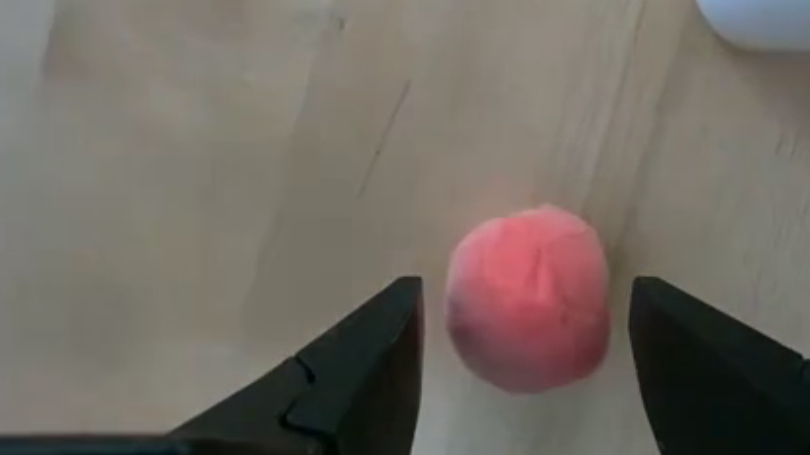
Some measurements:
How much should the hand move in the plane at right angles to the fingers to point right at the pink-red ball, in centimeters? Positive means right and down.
[-0.2, -0.3]
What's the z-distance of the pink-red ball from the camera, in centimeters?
10.8
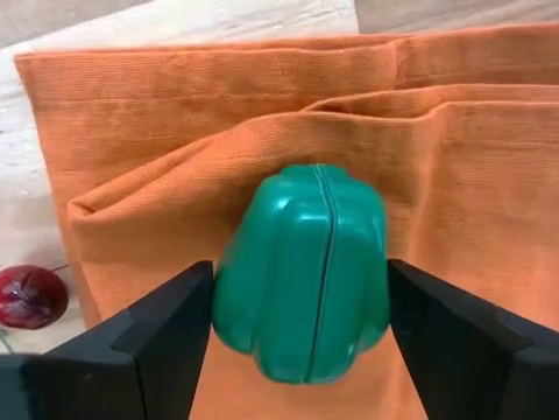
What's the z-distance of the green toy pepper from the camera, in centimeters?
8.4
